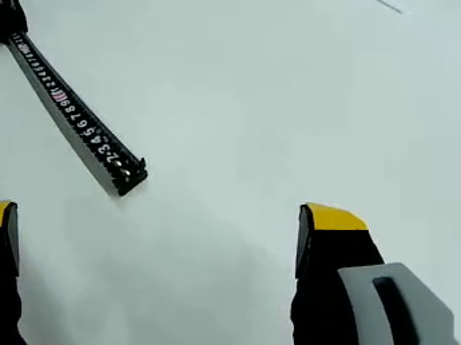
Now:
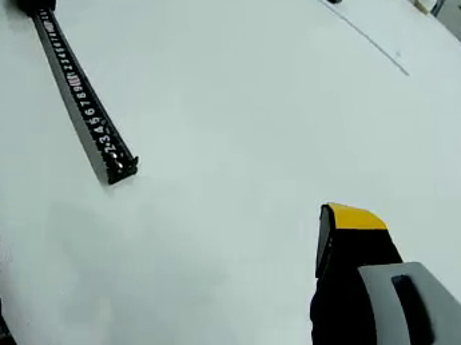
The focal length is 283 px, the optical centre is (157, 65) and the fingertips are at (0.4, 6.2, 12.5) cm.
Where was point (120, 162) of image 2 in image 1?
[127, 169]
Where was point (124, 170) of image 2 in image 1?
[133, 177]
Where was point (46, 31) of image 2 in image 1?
[21, 53]
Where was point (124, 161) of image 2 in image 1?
[131, 167]
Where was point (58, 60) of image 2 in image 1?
[39, 79]
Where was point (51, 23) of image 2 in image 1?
[26, 44]
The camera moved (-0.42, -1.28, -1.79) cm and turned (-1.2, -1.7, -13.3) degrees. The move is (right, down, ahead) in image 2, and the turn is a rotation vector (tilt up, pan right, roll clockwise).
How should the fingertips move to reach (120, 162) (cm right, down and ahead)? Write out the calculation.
Same point in image 1: (127, 169)
Lens distortion: small
Without the rotation = (127, 169) rotated by (1.2, 1.7, 13.3) degrees = (113, 153)
Shift in y = 153 - 162 = -9 px, too small to triangulate
Estimated depth ≈ 19.5 cm
Right of the camera ≈ -2.7 cm
Down from the camera ≈ 7.0 cm
Offset = (right, down, depth) - fingertips = (-2.7, 7.0, 19.5) - (0.4, 6.2, 12.5) = (-3.1, 0.8, 7.0) cm
Between the fingers? no
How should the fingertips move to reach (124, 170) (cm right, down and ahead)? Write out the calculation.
Same point in image 1: (133, 177)
Lens distortion: small
Without the rotation = (133, 177) rotated by (1.2, 1.7, 13.3) degrees = (117, 162)
Shift in y = 162 - 170 = -8 px, too small to triangulate
Estimated depth ≈ 19.4 cm
Right of the camera ≈ -2.4 cm
Down from the camera ≈ 7.6 cm
Offset = (right, down, depth) - fingertips = (-2.4, 7.6, 19.4) - (0.4, 6.2, 12.5) = (-2.8, 1.4, 6.9) cm
Between the fingers? no
